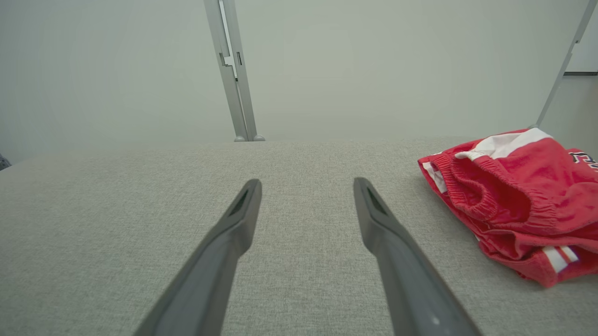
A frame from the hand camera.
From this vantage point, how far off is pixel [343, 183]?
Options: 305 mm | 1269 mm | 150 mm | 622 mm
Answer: 305 mm
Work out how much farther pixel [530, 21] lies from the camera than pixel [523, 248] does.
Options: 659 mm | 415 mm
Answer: 415 mm
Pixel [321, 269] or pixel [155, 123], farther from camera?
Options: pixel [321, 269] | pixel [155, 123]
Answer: pixel [155, 123]
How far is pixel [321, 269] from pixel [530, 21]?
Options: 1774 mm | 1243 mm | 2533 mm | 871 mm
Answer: 871 mm
